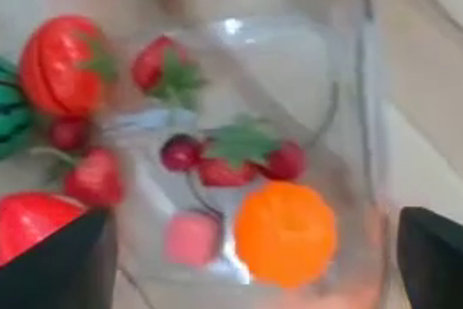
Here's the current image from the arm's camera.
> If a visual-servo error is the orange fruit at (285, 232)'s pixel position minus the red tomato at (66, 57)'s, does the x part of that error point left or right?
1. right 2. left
1. right
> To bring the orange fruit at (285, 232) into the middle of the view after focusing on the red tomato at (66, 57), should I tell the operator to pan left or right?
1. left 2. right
2. right
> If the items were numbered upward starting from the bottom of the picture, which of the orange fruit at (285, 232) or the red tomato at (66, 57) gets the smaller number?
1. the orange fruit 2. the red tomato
1. the orange fruit
